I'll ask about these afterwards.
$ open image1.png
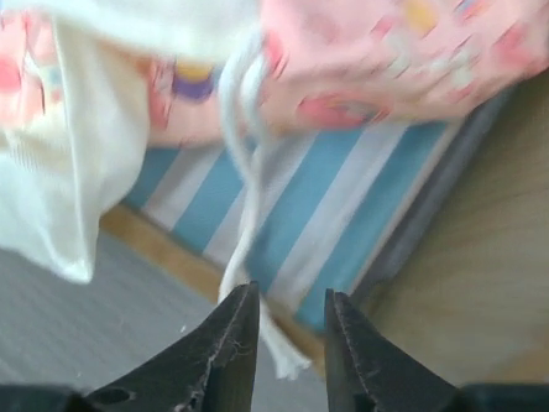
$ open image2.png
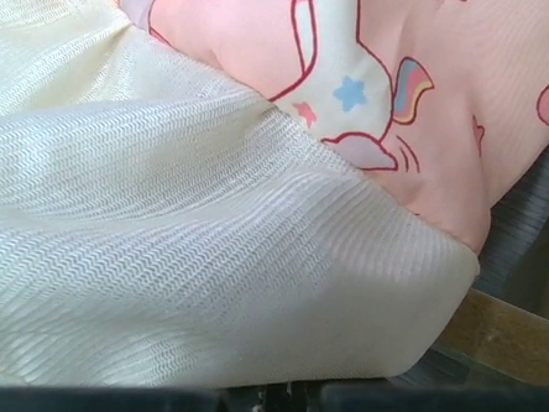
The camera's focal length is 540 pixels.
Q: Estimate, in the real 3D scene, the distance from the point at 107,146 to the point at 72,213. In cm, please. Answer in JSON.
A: {"estimate_cm": 1.4}
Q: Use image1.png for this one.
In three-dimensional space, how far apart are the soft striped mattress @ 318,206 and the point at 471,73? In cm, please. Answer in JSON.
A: {"estimate_cm": 11.1}
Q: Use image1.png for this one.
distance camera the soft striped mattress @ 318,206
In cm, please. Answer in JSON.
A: {"estimate_cm": 28.4}
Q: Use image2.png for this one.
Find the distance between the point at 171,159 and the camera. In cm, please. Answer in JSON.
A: {"estimate_cm": 10.8}
